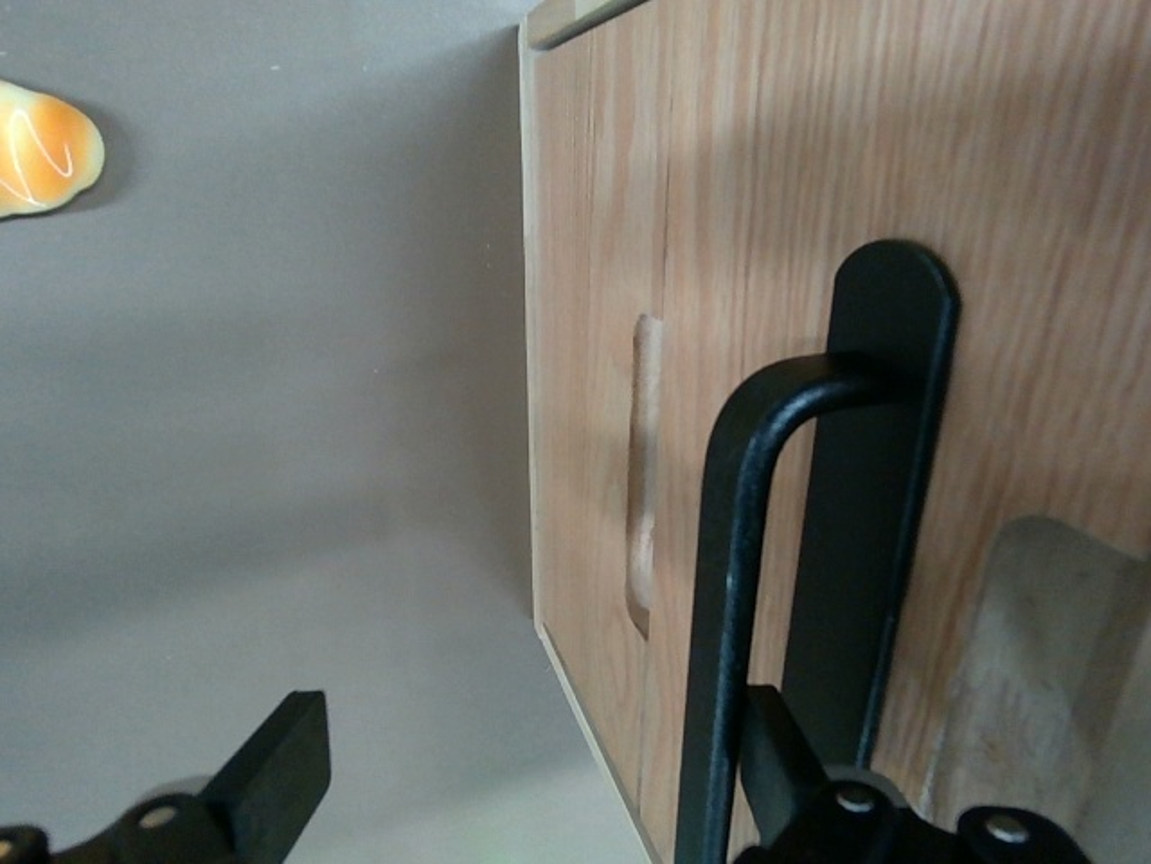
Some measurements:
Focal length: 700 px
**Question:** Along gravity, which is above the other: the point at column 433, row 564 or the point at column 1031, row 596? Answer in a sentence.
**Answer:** The point at column 1031, row 596 is higher.

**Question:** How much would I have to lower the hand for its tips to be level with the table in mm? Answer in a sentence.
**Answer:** The drop is 229 mm.

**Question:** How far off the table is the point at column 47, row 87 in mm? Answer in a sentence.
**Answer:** Its height is 0 mm.

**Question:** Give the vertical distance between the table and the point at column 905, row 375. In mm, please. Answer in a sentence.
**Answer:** Its height is 265 mm.

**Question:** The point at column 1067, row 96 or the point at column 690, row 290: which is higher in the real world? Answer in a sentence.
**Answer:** The point at column 1067, row 96 is higher.

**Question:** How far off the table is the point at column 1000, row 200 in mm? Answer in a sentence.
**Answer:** It's 275 mm up.

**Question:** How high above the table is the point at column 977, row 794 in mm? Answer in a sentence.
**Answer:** It's 295 mm up.

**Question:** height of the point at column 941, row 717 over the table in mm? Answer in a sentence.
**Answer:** It's 285 mm up.

